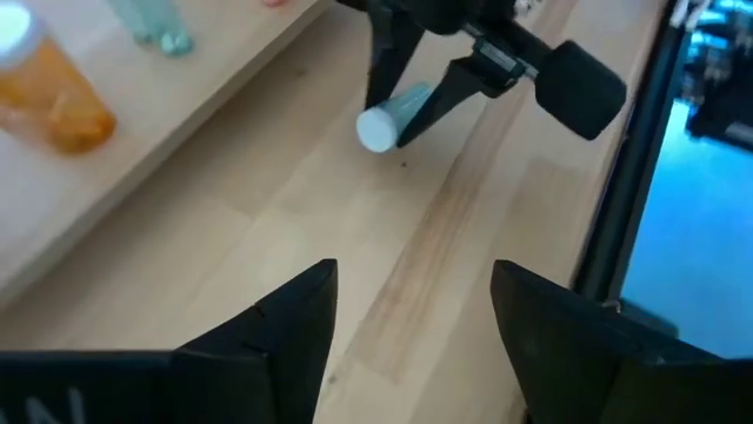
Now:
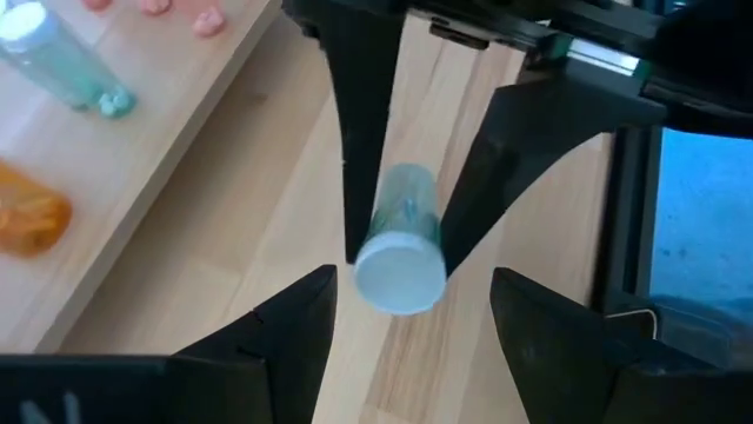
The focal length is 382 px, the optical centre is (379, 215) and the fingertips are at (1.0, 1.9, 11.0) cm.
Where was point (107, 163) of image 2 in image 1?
[157, 92]
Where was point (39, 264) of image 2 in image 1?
[77, 164]
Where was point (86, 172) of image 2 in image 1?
[136, 96]
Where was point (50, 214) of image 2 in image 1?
[99, 122]
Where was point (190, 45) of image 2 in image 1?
[254, 9]
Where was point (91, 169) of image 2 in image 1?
[141, 94]
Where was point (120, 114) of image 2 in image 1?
[179, 53]
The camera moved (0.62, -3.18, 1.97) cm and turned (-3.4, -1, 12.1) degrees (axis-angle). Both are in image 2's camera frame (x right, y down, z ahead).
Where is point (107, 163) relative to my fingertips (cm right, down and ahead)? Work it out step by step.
In image 1: (157, 92)
Lens distortion: small
Without the rotation = (157, 92) rotated by (3.4, 1, -12.1) degrees = (139, 118)
Shift in y = 118 - 163 = -45 px
Pixels from centre = 118 - 215 = -97 px
Depth = (focal length * move down - pixels from centre * move ahead) / shift = (382 * (-3.18) - (-97) * 1.97) / (-45) = (-1214.76 - (-191.09)) / (-45) = -1023.67 / (-45) = 22.7 cm
Right of the camera ~ -16.4 cm
Down from the camera ~ -3.1 cm
Offset = (right, down, depth) - fingertips = (-16.4, -3.1, 22.7) - (1.0, 1.9, 11.0) = (-17.4, -5.0, 11.7) cm
If I closed now, would that point be between the fingertips? no
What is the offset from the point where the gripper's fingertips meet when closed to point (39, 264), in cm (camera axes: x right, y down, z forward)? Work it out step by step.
In image 1: (77, 164)
Lens distortion: small
Without the rotation = (77, 164) rotated by (3.4, 1, -12.1) degrees = (80, 205)
Shift in y = 205 - 264 = -59 px
Pixels from centre = 205 - 215 = -10 px
Depth = (focal length * move down - pixels from centre * move ahead) / shift = (382 * (-3.18) - (-10) * 1.97) / (-59) = (-1214.76 - (-19.7)) / (-59) = -1195.06 / (-59) = 20.3 cm
Right of the camera ~ -18.4 cm
Down from the camera ~ 2.6 cm
Offset = (right, down, depth) - fingertips = (-18.4, 2.6, 20.3) - (1.0, 1.9, 11.0) = (-19.4, 0.7, 9.3) cm
If I closed now, would that point be between the fingertips? no
